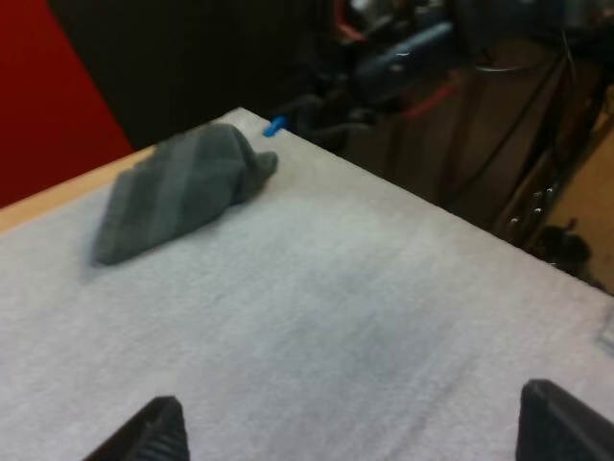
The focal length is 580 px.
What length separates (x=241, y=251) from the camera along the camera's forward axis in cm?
53.8

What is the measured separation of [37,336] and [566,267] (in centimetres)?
129.5

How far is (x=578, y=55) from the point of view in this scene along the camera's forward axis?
3.152 feet

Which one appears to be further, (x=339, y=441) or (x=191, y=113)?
(x=191, y=113)

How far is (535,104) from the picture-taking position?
114.6cm

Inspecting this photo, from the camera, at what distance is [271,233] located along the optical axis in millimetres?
562

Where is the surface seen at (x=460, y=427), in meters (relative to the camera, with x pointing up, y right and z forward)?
(-0.139, 0.105, 0.440)

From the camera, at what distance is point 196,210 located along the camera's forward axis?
1.904ft

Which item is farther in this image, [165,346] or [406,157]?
[406,157]

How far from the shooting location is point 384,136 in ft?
4.93

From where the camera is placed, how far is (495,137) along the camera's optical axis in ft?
4.18

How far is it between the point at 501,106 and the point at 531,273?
2.386 feet

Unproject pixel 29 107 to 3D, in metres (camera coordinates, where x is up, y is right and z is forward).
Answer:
(0.201, -0.435, 0.882)

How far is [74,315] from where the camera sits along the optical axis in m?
0.45

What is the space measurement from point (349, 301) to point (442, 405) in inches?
4.68

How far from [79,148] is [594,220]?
1408mm

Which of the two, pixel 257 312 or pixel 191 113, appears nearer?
pixel 257 312
